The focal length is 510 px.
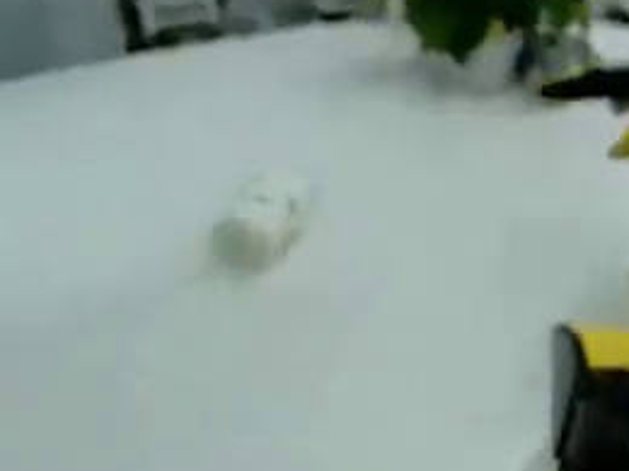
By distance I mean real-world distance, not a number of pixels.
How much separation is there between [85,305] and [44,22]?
84.4cm

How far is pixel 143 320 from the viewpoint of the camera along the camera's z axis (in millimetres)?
373

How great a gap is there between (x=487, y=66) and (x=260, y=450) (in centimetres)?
78.4

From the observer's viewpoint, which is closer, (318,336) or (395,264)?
(318,336)

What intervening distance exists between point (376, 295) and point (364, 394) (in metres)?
0.103

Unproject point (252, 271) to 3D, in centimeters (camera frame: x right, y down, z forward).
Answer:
(-5.1, 3.1, 43.5)

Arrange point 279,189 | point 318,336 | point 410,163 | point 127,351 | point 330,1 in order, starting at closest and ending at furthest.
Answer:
point 127,351 < point 318,336 < point 279,189 < point 410,163 < point 330,1

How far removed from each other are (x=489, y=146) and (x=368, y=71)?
39.5 centimetres

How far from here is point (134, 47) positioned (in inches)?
106.59

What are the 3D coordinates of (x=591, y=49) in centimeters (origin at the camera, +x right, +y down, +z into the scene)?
(53.9, -31.6, 83.4)

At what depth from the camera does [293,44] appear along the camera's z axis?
117.5cm

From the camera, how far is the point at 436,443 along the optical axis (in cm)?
29.3

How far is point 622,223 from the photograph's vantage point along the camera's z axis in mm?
498

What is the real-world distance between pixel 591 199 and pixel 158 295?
1.561 feet

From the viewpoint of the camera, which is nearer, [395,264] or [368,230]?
[395,264]

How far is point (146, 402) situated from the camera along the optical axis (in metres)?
0.308

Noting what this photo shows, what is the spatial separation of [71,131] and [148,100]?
168mm

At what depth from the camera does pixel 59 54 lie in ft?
3.171

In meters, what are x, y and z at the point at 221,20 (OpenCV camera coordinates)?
(-0.564, -1.318, 2.940)

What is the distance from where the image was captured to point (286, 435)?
0.298 meters

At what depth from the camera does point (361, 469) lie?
27.8cm

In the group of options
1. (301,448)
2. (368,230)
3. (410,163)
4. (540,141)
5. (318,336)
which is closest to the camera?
(301,448)

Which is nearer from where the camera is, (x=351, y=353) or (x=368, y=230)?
(x=351, y=353)
